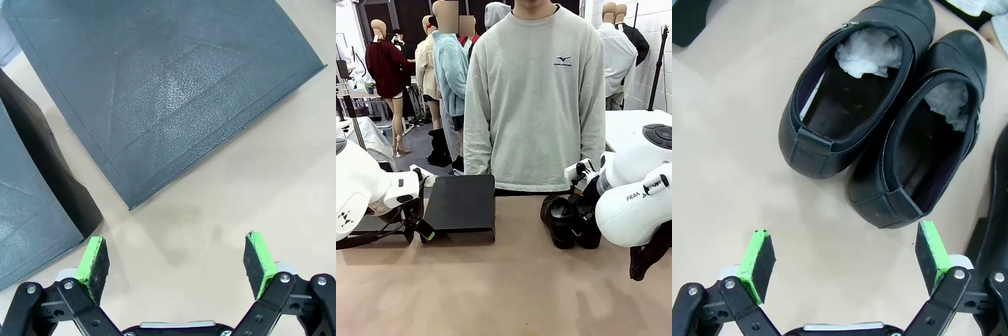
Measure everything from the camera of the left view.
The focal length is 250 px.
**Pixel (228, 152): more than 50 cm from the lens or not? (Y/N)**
N

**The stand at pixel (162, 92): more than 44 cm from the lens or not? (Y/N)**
N

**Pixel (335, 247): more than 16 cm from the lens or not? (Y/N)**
Y

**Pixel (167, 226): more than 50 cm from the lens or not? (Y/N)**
N

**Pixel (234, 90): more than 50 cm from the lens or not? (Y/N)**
N

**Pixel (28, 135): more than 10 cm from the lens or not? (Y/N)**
Y

